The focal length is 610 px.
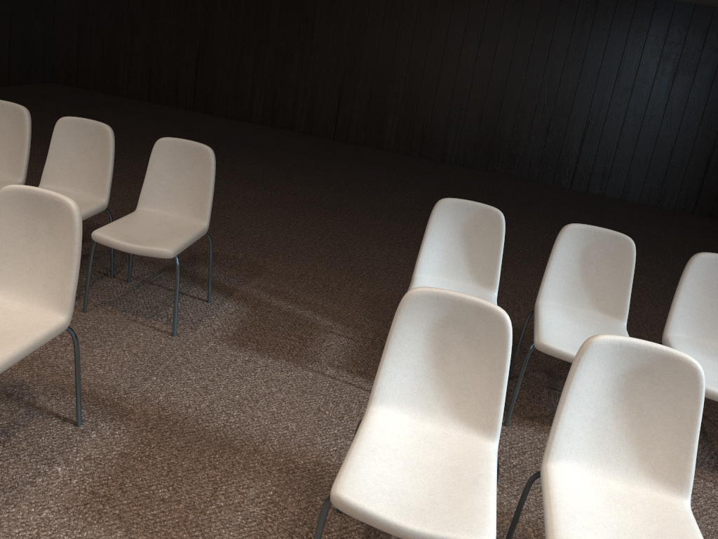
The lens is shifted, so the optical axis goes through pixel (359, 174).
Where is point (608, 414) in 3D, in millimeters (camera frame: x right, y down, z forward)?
(778, 746, 1912)

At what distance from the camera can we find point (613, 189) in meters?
7.83

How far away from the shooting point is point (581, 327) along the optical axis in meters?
2.94

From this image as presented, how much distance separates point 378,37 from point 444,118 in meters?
1.37

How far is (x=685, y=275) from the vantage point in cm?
292

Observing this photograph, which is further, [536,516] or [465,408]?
[536,516]

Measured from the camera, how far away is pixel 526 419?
2.92 metres

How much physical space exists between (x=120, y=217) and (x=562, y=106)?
18.1 ft

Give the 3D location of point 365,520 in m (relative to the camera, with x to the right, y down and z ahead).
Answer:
(0.02, 0.91, 1.62)

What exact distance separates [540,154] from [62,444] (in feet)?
22.1

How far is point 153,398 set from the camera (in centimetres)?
263

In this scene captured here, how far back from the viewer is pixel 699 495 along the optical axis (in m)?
2.59

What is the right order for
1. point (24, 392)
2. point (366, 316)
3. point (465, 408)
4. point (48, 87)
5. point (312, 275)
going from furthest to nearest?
point (48, 87)
point (312, 275)
point (366, 316)
point (24, 392)
point (465, 408)

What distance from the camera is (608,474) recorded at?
1889 millimetres

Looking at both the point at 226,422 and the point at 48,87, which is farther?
the point at 48,87

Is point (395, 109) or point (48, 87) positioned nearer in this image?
point (395, 109)

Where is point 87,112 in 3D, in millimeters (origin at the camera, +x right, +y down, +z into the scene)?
(-3415, -779, 7745)

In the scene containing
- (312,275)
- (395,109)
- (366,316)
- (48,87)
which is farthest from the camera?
(48,87)

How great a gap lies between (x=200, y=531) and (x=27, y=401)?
38.4 inches

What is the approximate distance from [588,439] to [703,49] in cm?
673

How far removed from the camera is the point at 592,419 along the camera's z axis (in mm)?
1913

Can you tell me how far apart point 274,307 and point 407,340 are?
171 centimetres

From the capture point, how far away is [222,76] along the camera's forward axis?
8705 millimetres
